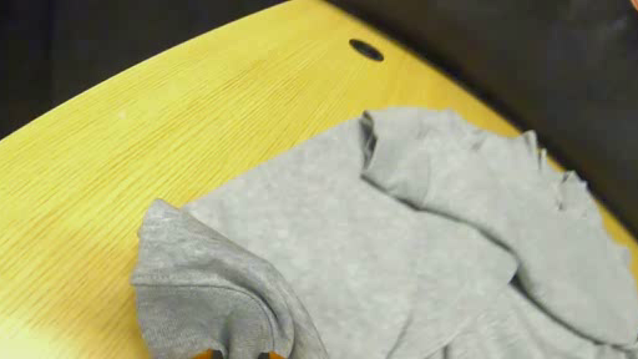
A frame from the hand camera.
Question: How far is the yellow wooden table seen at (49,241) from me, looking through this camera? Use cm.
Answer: The camera is 15.7 centimetres from the yellow wooden table seen at (49,241).

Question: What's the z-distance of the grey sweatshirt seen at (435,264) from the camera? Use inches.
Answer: Roughly 10.2 inches from the viewpoint.

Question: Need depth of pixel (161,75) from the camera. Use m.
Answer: The camera is 0.282 metres from pixel (161,75).

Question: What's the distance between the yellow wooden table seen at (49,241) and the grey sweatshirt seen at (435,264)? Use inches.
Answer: It's about 9.3 inches.

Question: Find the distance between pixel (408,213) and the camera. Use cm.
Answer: I'd say 28.6 centimetres.

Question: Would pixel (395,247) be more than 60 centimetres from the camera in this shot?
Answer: No

